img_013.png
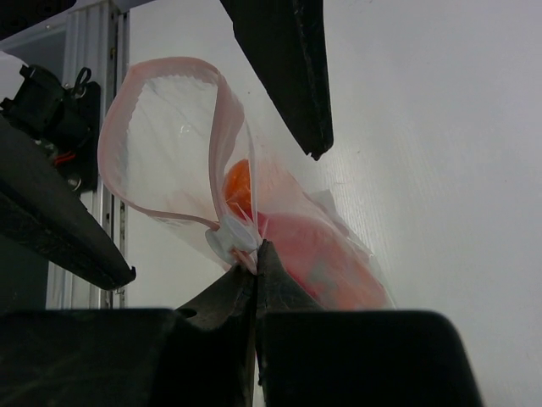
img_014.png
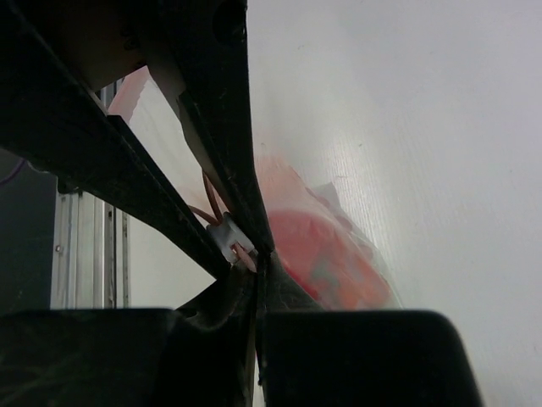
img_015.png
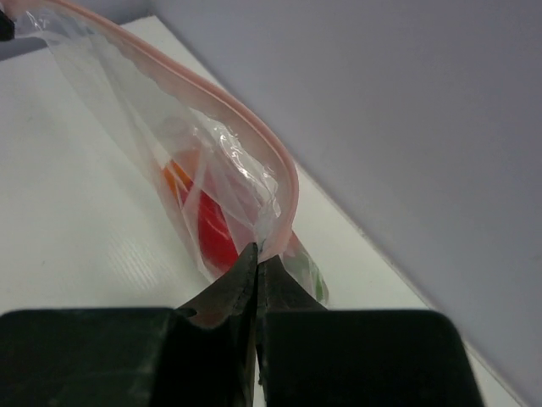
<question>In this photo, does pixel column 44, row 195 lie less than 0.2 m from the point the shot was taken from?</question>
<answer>no</answer>
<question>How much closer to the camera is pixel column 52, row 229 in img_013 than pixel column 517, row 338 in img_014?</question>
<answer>0.248 m</answer>
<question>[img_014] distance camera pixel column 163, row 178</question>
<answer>0.085 m</answer>
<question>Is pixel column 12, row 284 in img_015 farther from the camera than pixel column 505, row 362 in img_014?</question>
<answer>yes</answer>
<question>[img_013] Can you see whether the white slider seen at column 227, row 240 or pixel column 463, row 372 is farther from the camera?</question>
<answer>the white slider seen at column 227, row 240</answer>
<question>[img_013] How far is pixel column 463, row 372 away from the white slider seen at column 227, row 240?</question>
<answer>0.097 m</answer>
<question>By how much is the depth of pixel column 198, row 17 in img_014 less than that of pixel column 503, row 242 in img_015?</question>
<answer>0.237 m</answer>
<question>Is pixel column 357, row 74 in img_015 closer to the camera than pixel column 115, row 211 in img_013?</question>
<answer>yes</answer>
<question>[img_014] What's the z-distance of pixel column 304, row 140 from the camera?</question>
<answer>0.442 m</answer>
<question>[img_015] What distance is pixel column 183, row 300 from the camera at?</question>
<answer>0.403 m</answer>
